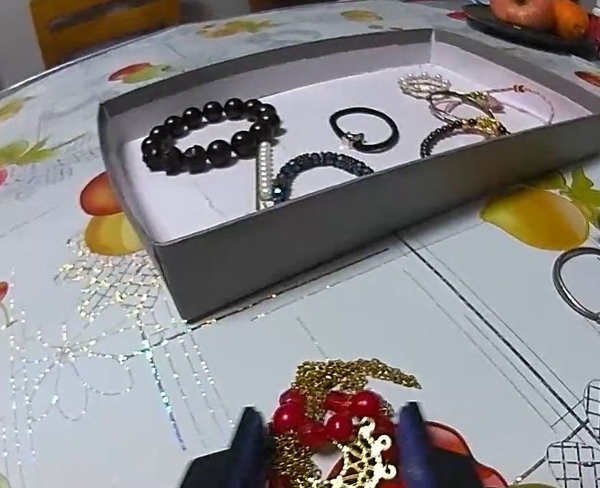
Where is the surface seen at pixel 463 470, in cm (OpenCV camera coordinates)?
(3.5, 4.8, 8.1)

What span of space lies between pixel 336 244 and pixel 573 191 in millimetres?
150

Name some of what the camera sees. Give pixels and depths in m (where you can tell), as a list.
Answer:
- tray (391, 226): 0.184 m
- red necklace (334, 469)
- table (48, 341): 0.158 m

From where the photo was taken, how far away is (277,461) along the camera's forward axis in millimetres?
113

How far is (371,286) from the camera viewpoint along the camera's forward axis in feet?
0.55

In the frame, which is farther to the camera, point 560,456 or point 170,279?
point 170,279

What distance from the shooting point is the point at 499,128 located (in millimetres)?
249

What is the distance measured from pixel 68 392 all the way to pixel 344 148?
19.0 cm

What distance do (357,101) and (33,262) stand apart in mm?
235

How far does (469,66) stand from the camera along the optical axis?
1.115ft

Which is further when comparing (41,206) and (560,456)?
(41,206)

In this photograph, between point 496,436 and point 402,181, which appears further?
point 402,181

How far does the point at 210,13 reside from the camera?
1.25 meters

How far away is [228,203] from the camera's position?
0.697 ft

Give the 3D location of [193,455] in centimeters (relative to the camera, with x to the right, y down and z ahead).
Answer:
(-3.3, 6.2, 11.9)

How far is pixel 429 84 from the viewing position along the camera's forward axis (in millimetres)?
332

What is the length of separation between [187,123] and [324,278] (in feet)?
0.56

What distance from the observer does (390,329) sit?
0.15 meters
